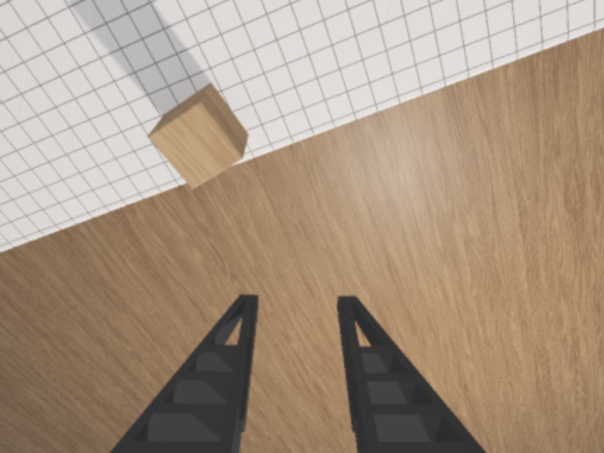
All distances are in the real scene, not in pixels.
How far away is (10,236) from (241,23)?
0.801 feet

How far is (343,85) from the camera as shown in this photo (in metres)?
0.271

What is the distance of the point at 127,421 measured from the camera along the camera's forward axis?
6.745 ft

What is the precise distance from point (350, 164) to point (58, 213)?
42.36 inches

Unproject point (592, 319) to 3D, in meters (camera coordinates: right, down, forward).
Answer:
(1.168, 0.373, 1.723)

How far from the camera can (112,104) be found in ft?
0.900

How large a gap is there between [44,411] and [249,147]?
227.7cm

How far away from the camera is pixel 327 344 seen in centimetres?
177.8

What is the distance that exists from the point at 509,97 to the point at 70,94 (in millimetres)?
1237

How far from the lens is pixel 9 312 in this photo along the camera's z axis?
1.647 m

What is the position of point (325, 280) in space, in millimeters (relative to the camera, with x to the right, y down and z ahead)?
(85, 199, 1584)

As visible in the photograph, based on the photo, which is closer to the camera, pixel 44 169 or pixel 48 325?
pixel 44 169

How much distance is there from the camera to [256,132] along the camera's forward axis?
0.940 feet

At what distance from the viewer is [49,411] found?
2002mm

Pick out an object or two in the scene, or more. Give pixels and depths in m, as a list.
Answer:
- block (200, 136): 0.245 m

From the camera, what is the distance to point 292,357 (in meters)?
1.818
